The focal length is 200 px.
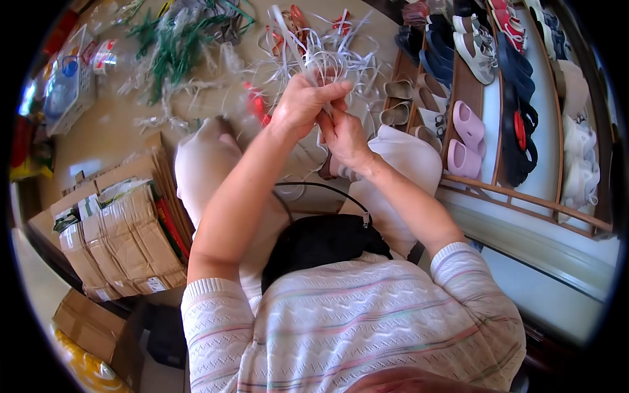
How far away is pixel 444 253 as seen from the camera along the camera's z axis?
0.24 metres

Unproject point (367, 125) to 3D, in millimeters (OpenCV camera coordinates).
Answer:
(207, -272, 806)

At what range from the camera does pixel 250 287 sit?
1.027 ft

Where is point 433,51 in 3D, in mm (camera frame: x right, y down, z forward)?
(465, -559, 572)

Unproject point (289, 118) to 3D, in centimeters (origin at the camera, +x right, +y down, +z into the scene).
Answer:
(-3.4, -8.4, 22.8)

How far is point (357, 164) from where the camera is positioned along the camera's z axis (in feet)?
0.95

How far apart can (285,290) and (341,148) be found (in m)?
0.20

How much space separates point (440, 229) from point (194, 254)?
0.36 metres

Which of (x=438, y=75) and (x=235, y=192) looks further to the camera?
(x=438, y=75)

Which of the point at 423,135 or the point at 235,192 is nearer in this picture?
the point at 235,192

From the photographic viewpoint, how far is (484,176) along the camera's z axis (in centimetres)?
53.0

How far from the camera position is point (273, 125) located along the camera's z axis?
23.2 cm

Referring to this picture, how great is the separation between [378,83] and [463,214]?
25.22 inches

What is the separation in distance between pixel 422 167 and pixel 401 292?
29.6 centimetres

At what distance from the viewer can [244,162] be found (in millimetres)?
236

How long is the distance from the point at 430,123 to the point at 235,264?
2.391 feet

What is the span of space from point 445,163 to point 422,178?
0.476 feet

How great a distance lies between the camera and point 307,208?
0.87 metres

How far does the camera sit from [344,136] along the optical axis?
273mm

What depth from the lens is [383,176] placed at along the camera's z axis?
287 mm
